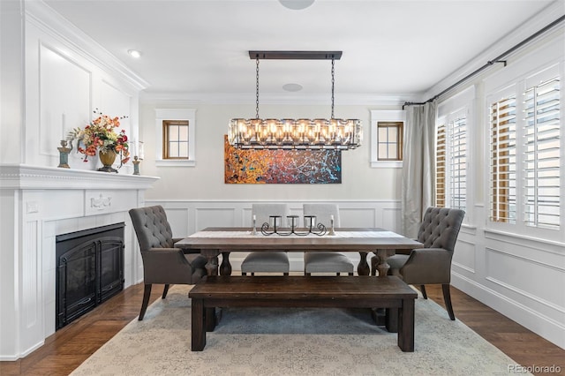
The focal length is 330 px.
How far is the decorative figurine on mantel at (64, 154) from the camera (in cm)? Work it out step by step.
Edge pixels: (65, 139), (62, 168)
Physical span ≈ 24.3 cm
Apparent span = √((65 − 62)² + (168 − 139)²) = 29 px
Depth = focal length × physical span / apparent span = 330 × 24.3 / 29 = 276.5 cm
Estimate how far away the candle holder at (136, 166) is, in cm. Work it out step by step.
Edge pixels: (137, 155), (135, 175)
Physical span ≈ 24.5 cm
Apparent span = √((137 − 135)² + (175 − 155)²) = 20 px
Depth = focal length × physical span / apparent span = 330 × 24.5 / 20 = 404.2 cm
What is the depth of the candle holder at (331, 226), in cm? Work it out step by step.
Edge pixels: (332, 215), (330, 235)
Physical span ≈ 21.3 cm
Apparent span = √((332 − 330)² + (235 − 215)²) = 20 px
Depth = focal length × physical span / apparent span = 330 × 21.3 / 20 = 351.4 cm
